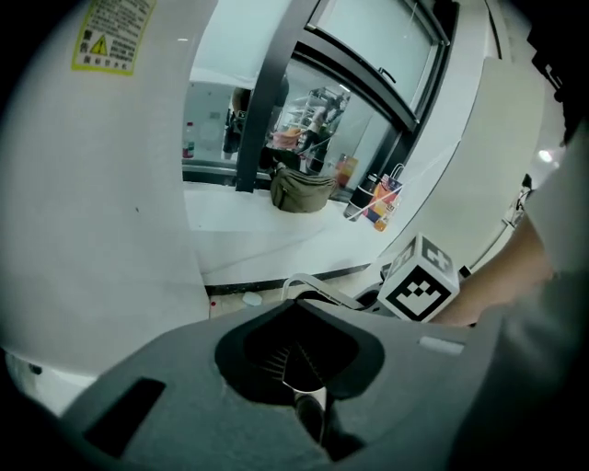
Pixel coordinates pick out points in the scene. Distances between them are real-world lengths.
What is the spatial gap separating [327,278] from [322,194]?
51.3 cm

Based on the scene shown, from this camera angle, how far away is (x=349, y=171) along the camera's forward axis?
0.972 meters

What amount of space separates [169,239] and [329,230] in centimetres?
50.2

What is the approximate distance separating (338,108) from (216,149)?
0.716 meters

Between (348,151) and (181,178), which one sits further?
(348,151)

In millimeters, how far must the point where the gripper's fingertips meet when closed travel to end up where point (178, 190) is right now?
248

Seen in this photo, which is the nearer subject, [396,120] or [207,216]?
[207,216]

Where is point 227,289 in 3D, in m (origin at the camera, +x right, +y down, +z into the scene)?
(-0.286, 0.246, 0.543)

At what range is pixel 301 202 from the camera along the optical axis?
51.2cm

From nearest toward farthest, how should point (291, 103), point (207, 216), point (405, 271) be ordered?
point (405, 271), point (207, 216), point (291, 103)

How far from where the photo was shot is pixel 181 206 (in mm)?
212

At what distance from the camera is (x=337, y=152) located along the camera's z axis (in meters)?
0.864

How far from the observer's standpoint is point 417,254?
111 millimetres

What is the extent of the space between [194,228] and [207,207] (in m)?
0.107

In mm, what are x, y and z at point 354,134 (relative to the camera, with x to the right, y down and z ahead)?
(414, -669, 789)

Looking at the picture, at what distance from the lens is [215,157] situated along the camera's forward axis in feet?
1.952

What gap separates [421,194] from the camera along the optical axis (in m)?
0.658

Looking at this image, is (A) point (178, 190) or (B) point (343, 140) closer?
(A) point (178, 190)

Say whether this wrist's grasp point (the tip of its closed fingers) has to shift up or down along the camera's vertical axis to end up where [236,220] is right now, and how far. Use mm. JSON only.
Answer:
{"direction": "up", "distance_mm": 91}

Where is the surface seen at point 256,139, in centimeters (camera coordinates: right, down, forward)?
(-13.6, -33.7, 43.7)

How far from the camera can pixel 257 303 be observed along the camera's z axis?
58.3 centimetres

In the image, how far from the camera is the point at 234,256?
1.427ft

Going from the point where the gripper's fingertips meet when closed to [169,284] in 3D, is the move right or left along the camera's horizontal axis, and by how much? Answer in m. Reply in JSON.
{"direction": "left", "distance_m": 0.196}

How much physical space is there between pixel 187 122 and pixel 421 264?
960 mm

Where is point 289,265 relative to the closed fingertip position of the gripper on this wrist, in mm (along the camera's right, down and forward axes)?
(-27, 85, 466)

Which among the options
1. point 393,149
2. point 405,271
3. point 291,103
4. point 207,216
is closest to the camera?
point 405,271

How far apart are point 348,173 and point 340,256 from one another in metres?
0.670
